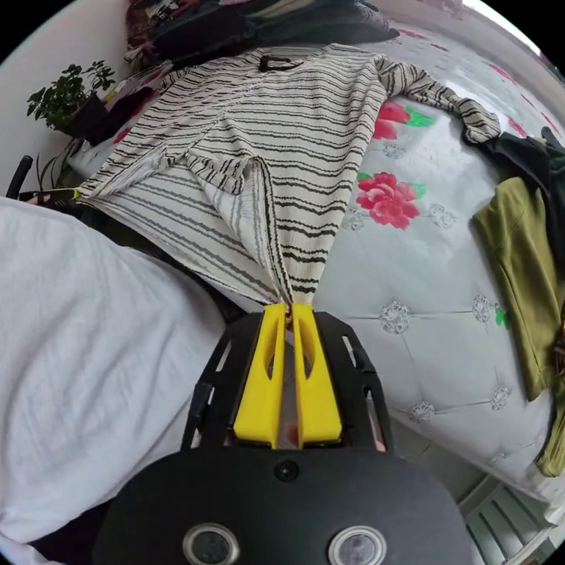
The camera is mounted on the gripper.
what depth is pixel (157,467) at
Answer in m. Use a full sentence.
In camera coordinates, pixel (157,467) has a depth of 0.036 m.

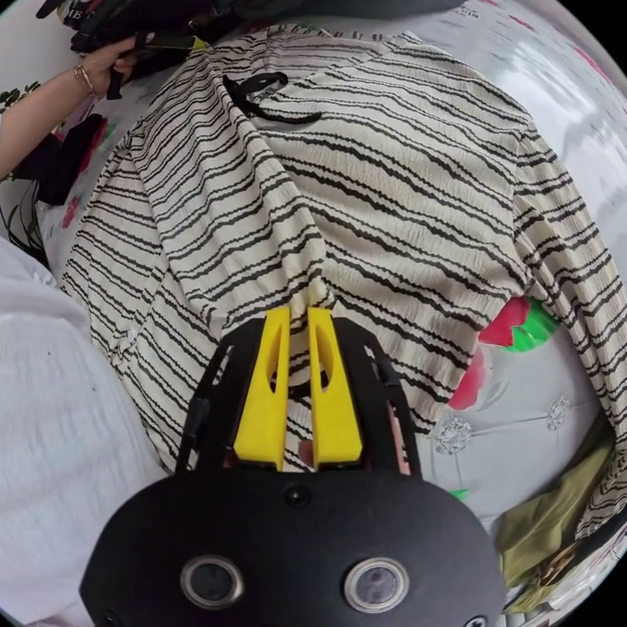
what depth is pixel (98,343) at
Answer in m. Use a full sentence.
In camera coordinates, pixel (98,343) has a depth of 0.228 m.

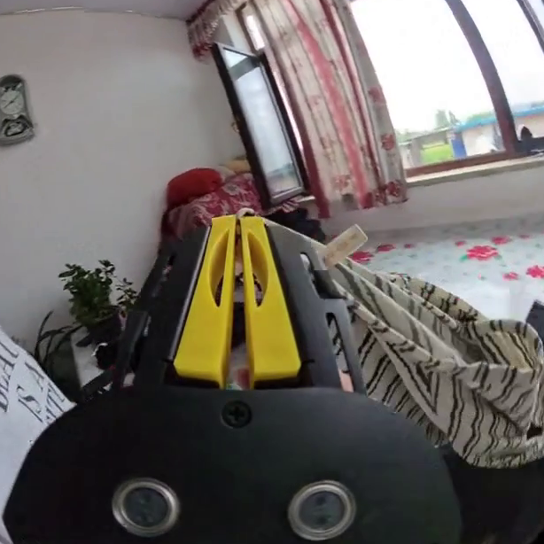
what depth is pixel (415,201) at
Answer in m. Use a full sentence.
In camera coordinates, pixel (415,201) has a depth of 1.436 m.

